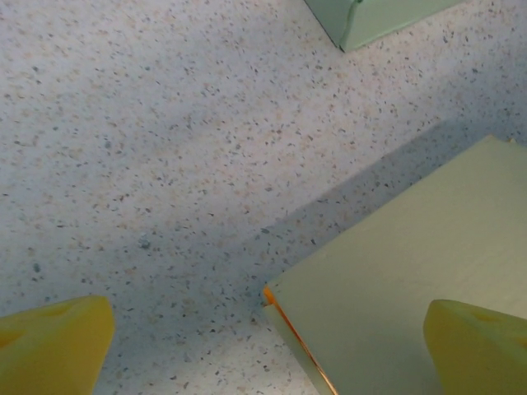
gap between jaw tips and the green box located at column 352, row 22? Measure in metres. Round it. Reply in plain English.
Answer:
0.19 m from the fingertips.
